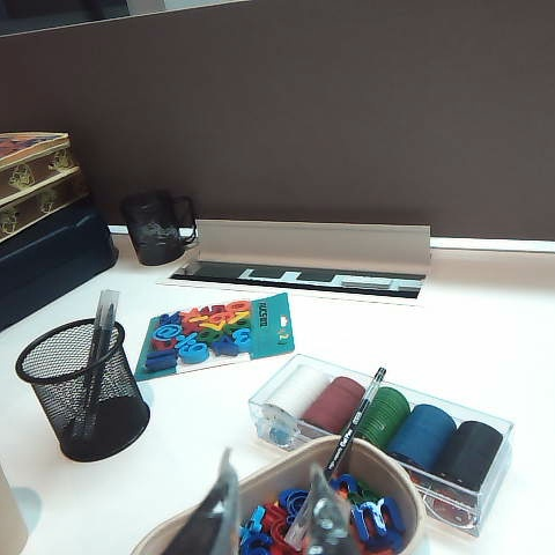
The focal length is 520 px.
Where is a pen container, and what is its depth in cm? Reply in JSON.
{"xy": [94, 405], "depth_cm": 45.4}
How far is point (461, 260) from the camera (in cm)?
71.0
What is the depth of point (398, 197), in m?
0.718
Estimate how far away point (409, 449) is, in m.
0.388
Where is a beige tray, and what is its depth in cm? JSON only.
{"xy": [368, 463], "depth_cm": 38.2}
